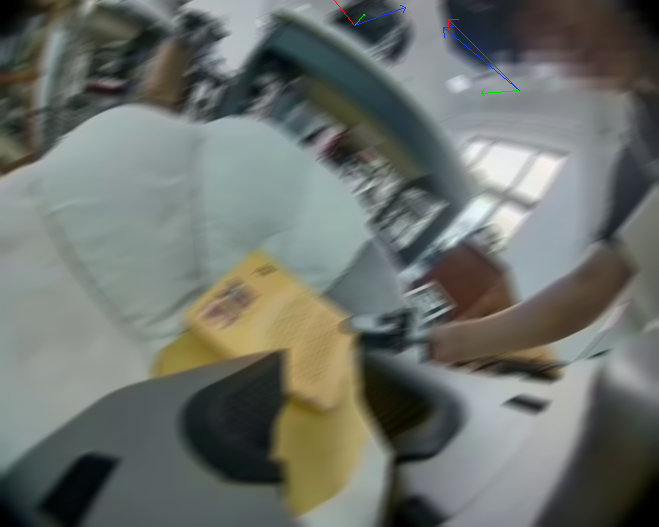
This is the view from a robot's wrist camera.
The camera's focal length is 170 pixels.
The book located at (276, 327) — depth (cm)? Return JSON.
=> {"value_cm": 23.7}
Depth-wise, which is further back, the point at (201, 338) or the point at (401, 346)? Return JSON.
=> {"value": "point at (401, 346)"}
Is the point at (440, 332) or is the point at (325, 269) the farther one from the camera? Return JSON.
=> {"value": "point at (325, 269)"}
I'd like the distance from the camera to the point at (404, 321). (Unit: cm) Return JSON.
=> {"value_cm": 28.3}
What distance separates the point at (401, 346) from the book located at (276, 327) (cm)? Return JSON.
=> {"value_cm": 21.1}
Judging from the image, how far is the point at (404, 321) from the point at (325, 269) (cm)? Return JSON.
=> {"value_cm": 20.3}
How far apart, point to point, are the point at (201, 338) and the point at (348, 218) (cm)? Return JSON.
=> {"value_cm": 38.9}
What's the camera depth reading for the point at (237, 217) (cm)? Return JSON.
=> {"value_cm": 26.8}
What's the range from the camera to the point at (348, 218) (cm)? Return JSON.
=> {"value_cm": 42.1}
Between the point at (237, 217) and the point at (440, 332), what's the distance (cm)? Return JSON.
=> {"value_cm": 39.7}
